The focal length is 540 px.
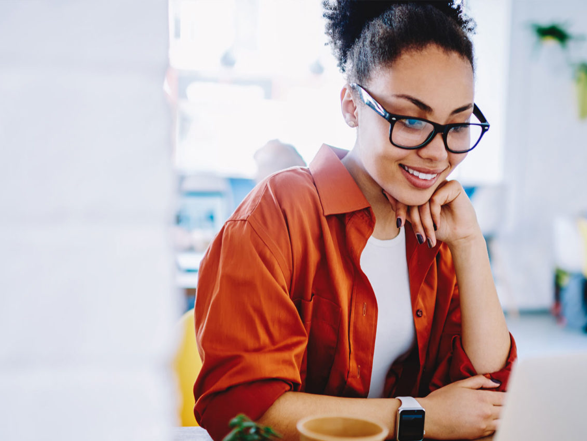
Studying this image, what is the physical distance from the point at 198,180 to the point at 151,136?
4151mm

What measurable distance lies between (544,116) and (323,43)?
4.55 m

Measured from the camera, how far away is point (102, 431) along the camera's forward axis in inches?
20.2

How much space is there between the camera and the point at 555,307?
5.08 meters

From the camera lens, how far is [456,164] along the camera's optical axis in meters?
1.09

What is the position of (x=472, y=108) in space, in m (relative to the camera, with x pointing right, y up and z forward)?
(0.36, 0.22, 1.05)

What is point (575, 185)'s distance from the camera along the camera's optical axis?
518cm

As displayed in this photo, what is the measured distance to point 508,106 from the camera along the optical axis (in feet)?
16.5

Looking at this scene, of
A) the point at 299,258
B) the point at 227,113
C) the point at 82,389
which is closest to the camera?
the point at 82,389

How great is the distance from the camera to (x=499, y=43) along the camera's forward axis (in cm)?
505

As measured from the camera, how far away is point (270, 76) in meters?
5.15

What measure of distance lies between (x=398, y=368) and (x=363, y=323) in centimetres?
16

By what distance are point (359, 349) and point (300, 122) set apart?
428 cm

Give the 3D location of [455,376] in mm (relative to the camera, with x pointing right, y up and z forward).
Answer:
(333, -321, 1080)

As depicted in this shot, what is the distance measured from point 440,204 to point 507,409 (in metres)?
0.60

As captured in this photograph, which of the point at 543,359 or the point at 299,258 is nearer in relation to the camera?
the point at 543,359

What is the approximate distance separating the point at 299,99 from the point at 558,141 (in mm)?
2588

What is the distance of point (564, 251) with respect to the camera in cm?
463

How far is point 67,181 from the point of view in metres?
0.51

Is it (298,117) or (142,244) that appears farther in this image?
(298,117)

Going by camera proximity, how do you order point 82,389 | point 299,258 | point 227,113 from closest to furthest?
point 82,389
point 299,258
point 227,113

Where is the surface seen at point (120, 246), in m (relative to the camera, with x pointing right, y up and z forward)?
(-0.16, -0.02, 0.51)
